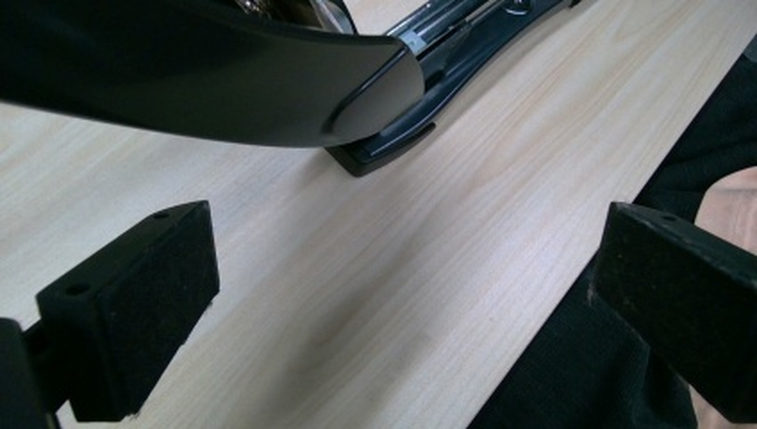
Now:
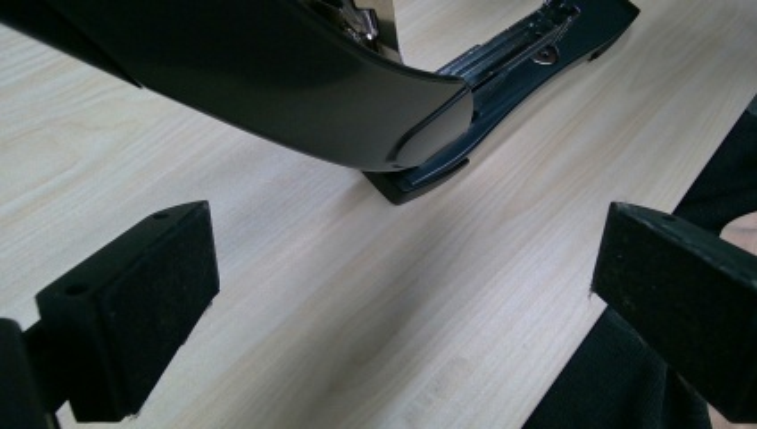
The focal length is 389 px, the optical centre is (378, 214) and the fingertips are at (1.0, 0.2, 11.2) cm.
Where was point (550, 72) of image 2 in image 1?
[524, 23]
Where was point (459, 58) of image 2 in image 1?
[417, 11]
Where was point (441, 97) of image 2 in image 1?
[374, 61]
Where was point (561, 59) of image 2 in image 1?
[536, 8]
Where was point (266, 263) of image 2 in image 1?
[219, 245]
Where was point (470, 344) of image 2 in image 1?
[434, 319]
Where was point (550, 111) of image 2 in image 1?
[526, 66]
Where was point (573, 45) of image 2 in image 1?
out of view
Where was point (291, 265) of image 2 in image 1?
[246, 246]
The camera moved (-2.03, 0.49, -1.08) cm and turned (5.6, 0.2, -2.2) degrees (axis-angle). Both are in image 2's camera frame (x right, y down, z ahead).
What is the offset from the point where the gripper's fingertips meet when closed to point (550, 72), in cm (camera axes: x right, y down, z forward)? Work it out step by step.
Same point in image 1: (524, 23)
Lens distortion: small
With the camera's turn undone = (524, 23) rotated by (-5.6, -0.2, 2.2) degrees = (523, 74)
Parallax in x = 523 − 550 = -27 px
Pixels from centre = 523 − 378 = 145 px
Depth = (focal length × move right − pixels from centre × move ahead) / parallax = (389 × (-2.03) − 145 × (-1.08)) / (-27) = (-789.67 − (-156.6)) / (-27) = -633.07 / (-27) = 23.4 cm
Right of the camera ≈ 10.5 cm
Down from the camera ≈ -8.6 cm
Offset = (right, down, depth) − fingertips = (10.5, -8.6, 23.4) − (1.0, 0.2, 11.2) = (9.5, -8.8, 12.2) cm
Between the fingers? no
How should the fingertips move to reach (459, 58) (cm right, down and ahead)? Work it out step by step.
Same point in image 1: (417, 11)
Lens distortion: small
With the camera's turn undone = (417, 11) rotated by (-5.6, -0.2, 2.2) degrees = (421, 59)
Parallax in x = 421 − 459 = -38 px
Pixels from centre = 421 − 378 = 43 px
Depth = (focal length × move right − pixels from centre × move ahead) / parallax = (389 × (-2.03) − 43 × (-1.08)) / (-38) = (-789.67 − (-46.44)) / (-38) = -743.23 / (-38) = 19.6 cm
Right of the camera = (x − centre x) × depth / focal length = (459 − 378) × 19.6 / 389 = 4.1 cm
Down from the camera = (y − centre y) × depth / focal length = (58 − 214) × 19.6 / 389 = -7.9 cm
Offset = (right, down, depth) − fingertips = (4.1, -7.9, 19.6) − (1.0, 0.2, 11.2) = (3.1, -8.1, 8.4) cm
Between the fingers? no
